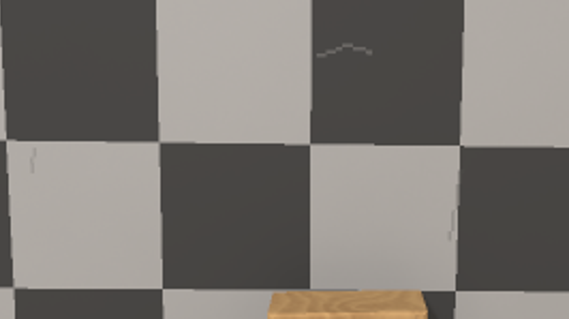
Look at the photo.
**How far apart are point (433, 174) and point (371, 159) in real space, point to point?**
Around 1.3 centimetres.

**What depth does the camera see point (296, 281) at?**
Around 20.3 centimetres.

**Please report the distance between the lens and point (116, 129).**
Around 20.2 centimetres.

**For this image, determine the depth of point (433, 174).**
Around 19.9 centimetres.

**Is point (366, 105) out past 10 centimetres from the camera?**
Yes.

**what depth is point (371, 159) at**
Around 20.0 centimetres.

**Depth to point (379, 228), please.**
Around 20.1 centimetres.

